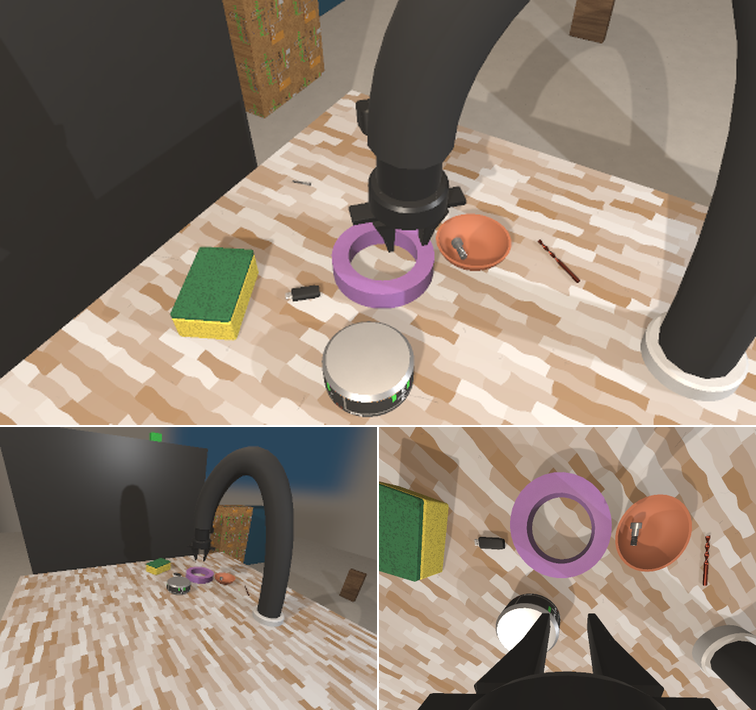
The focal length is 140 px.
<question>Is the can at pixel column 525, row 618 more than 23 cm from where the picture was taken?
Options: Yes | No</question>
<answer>No</answer>
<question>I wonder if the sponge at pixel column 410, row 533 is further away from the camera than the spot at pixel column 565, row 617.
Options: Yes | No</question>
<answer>No</answer>
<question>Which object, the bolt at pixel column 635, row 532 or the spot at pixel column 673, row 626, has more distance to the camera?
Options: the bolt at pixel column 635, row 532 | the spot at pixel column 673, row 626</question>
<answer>the spot at pixel column 673, row 626</answer>
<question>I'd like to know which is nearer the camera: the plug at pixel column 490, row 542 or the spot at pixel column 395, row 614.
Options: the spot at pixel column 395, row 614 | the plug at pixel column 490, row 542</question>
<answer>the plug at pixel column 490, row 542</answer>
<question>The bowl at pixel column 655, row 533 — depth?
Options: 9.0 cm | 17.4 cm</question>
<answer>17.4 cm</answer>
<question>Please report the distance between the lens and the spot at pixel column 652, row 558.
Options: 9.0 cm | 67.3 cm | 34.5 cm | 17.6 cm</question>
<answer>17.6 cm</answer>
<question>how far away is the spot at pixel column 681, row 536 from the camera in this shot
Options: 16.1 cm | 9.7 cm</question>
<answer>16.1 cm</answer>
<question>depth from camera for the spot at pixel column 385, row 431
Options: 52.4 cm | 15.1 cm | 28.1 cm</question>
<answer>15.1 cm</answer>
